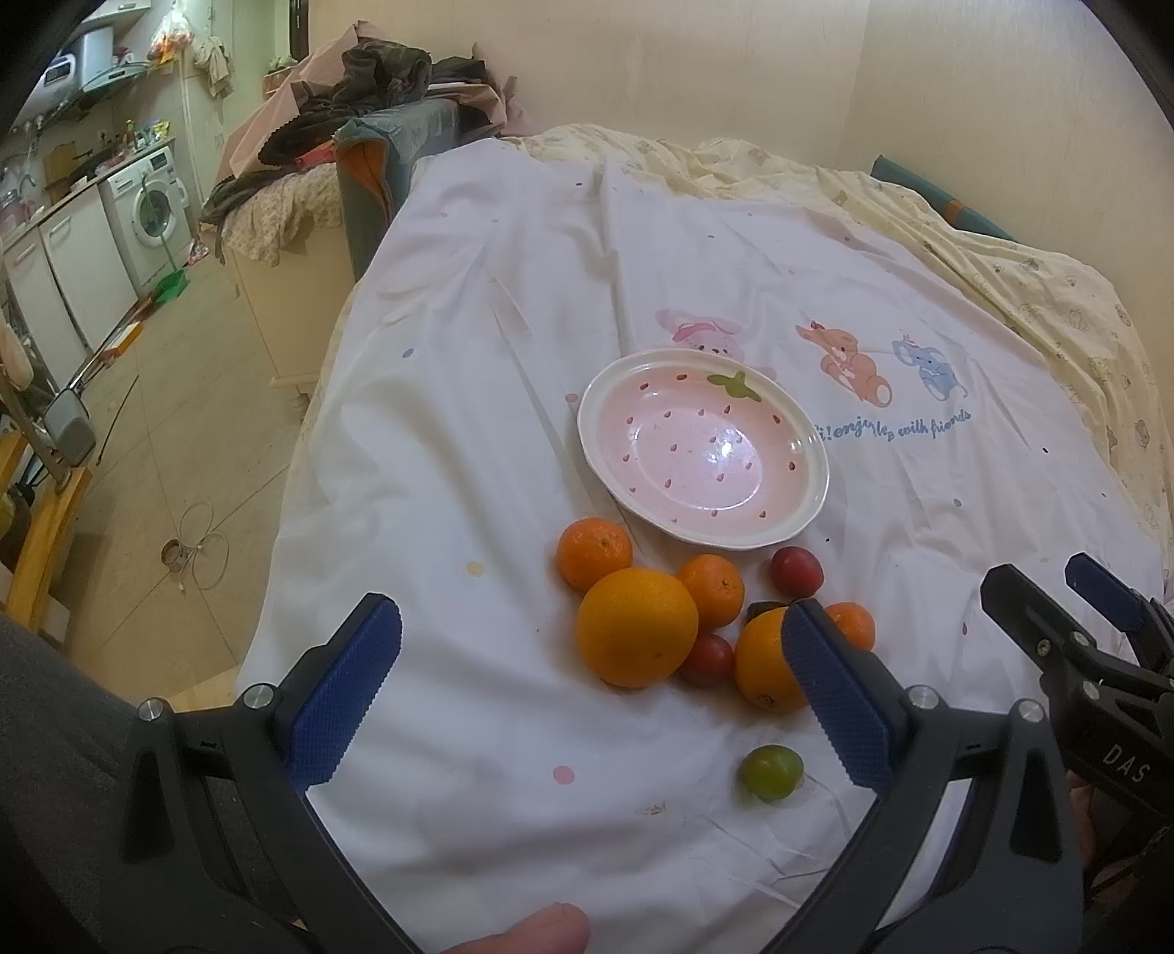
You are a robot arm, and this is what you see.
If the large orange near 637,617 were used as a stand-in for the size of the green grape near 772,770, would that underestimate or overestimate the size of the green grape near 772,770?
overestimate
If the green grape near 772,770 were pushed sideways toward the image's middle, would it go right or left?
left
